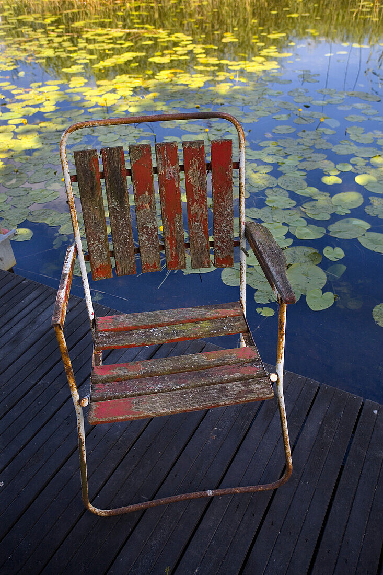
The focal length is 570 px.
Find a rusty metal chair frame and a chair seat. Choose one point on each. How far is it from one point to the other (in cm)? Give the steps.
Rusty metal chair frame: pixel (97, 358), depth ≈ 152.9 cm
Chair seat: pixel (177, 384), depth ≈ 139.2 cm
Gap in the image plane ≈ 22.3 cm
Depth gap = 152.9 - 139.2 = 13.7 cm
Straight-line distance = √(gap in the image plane² + depth gap²) = √(22.3² + 13.7²) = 26.2 cm
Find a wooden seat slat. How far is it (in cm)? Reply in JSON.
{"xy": [179, 401], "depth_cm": 134.4}
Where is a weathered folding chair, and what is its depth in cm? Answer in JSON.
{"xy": [170, 325], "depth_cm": 156.5}
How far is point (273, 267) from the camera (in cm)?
137.0
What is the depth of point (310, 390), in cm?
171.8
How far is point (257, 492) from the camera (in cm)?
148.1
